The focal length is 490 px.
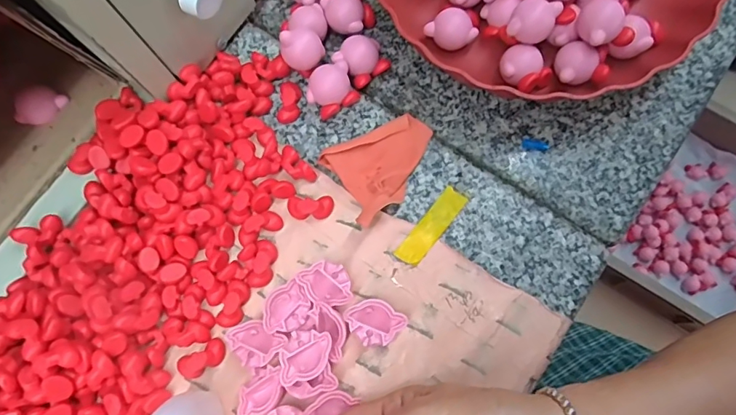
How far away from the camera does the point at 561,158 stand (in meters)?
0.349

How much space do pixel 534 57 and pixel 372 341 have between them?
22.4 centimetres

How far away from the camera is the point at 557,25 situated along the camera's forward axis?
1.115 feet

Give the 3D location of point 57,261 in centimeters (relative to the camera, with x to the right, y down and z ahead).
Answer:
(-20.4, 3.6, 32.0)

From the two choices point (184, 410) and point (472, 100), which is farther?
point (472, 100)

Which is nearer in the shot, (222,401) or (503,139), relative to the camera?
(222,401)

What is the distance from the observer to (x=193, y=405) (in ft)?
0.920

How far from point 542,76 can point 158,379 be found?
12.81 inches

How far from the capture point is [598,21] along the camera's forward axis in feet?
1.060

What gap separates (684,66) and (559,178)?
13.1 centimetres

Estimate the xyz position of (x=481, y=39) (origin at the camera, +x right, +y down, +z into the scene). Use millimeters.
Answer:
(86, -128, 371)

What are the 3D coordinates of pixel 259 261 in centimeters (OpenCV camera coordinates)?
(-7.1, 3.5, 31.7)

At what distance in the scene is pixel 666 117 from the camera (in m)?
0.354

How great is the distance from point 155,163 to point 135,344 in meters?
0.117

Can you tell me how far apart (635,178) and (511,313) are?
0.133 m

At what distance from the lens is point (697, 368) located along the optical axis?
0.873 feet

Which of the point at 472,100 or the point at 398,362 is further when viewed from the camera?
the point at 472,100

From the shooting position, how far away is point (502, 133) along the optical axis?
1.169ft

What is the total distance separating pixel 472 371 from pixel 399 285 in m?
0.070

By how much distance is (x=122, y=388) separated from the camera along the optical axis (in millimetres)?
303

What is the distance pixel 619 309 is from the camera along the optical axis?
1052 mm

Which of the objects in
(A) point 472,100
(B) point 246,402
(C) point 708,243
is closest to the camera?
(B) point 246,402

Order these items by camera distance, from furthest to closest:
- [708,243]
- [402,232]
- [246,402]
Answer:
[708,243] → [402,232] → [246,402]
